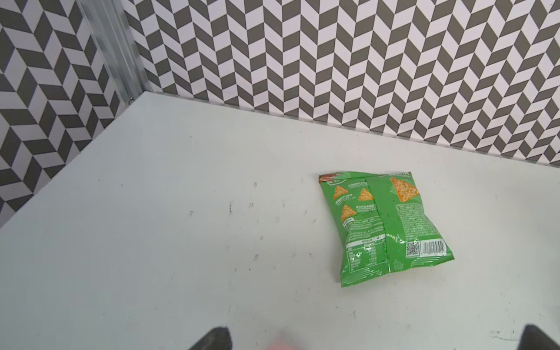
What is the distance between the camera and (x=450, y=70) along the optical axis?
0.386 m

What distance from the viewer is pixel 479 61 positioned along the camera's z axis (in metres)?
0.365

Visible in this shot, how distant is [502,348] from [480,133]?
12.46 inches

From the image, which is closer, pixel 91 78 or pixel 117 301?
pixel 117 301

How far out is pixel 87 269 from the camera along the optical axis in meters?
0.345

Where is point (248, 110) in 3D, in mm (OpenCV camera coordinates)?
(-47, -103, 530)

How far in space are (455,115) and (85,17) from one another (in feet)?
1.780

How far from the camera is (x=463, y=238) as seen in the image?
34.2 cm

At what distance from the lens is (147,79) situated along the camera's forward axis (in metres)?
0.539

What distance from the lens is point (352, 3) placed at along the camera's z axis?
1.222 ft

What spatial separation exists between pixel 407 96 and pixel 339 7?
16.3cm

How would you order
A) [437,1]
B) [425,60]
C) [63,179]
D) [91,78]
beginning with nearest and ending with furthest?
1. [437,1]
2. [425,60]
3. [63,179]
4. [91,78]

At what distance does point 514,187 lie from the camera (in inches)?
15.83

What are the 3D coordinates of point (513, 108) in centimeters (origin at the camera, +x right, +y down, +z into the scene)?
(37.2, -10.1, 38.9)

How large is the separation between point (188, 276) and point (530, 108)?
1.717 ft

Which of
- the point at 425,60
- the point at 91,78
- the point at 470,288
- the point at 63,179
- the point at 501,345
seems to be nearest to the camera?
the point at 501,345

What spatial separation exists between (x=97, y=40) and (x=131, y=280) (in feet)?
1.054

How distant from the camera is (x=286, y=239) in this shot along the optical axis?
35.4 cm

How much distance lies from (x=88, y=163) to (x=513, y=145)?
25.15 inches

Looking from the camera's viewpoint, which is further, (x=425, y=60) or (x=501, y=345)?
(x=425, y=60)

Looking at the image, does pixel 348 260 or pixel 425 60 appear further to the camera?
pixel 425 60

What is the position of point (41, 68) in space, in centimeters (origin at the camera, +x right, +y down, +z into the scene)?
(-26.3, -11.8, 42.2)

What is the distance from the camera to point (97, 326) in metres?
0.308
